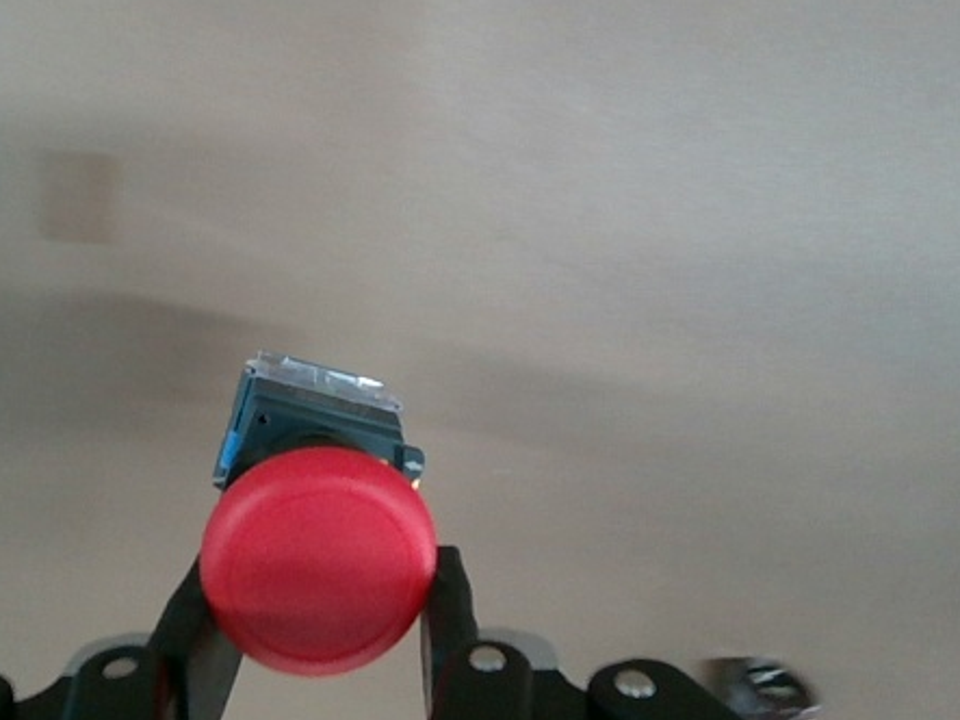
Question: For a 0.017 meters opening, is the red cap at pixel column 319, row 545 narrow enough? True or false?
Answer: False

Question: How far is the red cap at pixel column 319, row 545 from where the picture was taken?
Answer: 0.134 meters

